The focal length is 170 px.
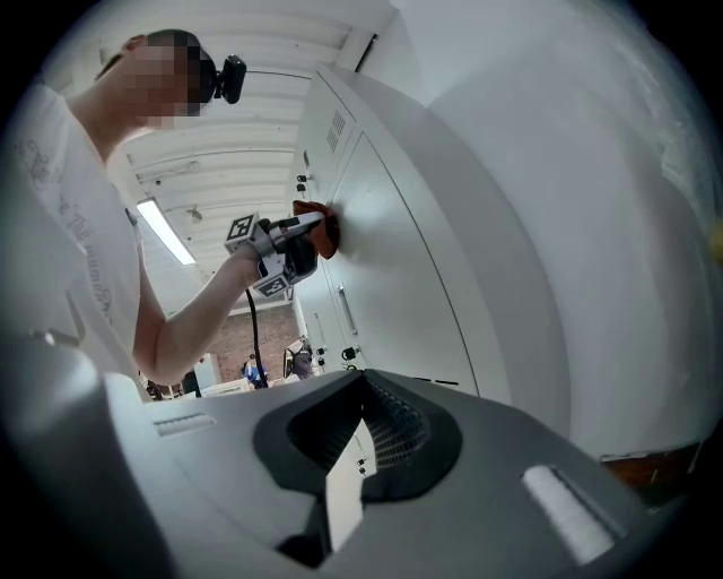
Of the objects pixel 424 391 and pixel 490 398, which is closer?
pixel 424 391

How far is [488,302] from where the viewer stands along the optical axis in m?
0.111

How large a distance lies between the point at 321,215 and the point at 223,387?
4398mm

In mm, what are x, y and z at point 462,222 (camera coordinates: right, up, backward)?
(88, 58, -134)

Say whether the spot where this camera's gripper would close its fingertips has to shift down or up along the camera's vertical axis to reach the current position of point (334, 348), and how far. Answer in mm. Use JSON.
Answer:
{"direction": "down", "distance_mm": 122}

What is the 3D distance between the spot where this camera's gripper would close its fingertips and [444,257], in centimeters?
11.1

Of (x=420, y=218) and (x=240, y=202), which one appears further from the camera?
(x=240, y=202)

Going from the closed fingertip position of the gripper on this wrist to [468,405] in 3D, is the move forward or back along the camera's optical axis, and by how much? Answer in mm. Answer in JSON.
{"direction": "back", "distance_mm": 48}

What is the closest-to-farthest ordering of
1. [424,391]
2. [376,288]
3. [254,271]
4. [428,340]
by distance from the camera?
[424,391] < [428,340] < [376,288] < [254,271]

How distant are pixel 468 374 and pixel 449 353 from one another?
0.026m

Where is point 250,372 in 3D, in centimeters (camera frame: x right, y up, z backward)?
(-298.8, -225.8, -376.4)

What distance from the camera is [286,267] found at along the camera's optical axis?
0.927ft

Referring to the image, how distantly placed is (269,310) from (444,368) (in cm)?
547.3

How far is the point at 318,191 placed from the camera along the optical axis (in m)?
0.374

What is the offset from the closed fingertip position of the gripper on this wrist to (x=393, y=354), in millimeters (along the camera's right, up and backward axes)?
(48, -38, -114)

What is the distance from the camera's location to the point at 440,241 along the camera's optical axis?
133 mm

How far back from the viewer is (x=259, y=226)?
10.42 inches

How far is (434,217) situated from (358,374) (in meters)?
0.133

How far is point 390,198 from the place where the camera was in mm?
174

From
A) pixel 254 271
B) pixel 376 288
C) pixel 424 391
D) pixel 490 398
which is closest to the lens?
pixel 424 391

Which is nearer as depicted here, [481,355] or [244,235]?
[481,355]

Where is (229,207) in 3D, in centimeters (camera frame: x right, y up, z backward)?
(-160.2, 96.2, -163.6)

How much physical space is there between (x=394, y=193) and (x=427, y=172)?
4.0cm

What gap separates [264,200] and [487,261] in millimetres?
2378

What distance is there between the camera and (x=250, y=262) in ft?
0.854

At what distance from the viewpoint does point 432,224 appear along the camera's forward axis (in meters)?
0.136

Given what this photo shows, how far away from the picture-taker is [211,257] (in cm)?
225.6
